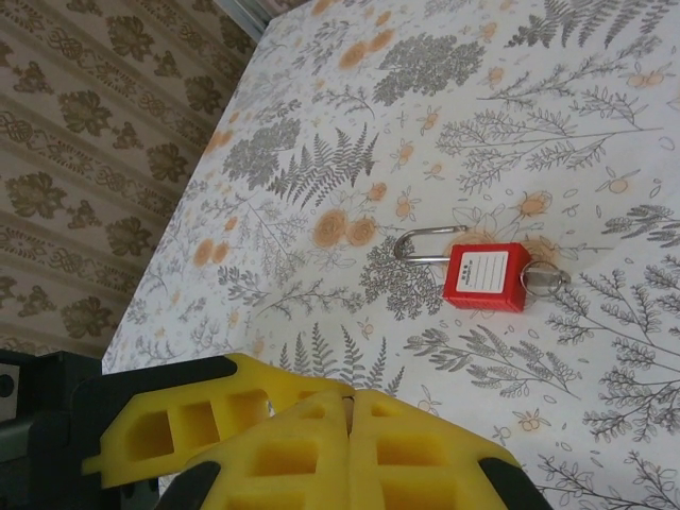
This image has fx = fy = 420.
sensor-to-point at (205, 428) distance: 4.2 inches
less depth (the point at (72, 359) vs the point at (166, 78)): The point at (72, 359)
the point at (509, 299) range from camera: 9.3 inches
farther target (the point at (135, 123), the point at (609, 325)): The point at (135, 123)
the point at (111, 329) → the point at (135, 123) length: 13.3 inches
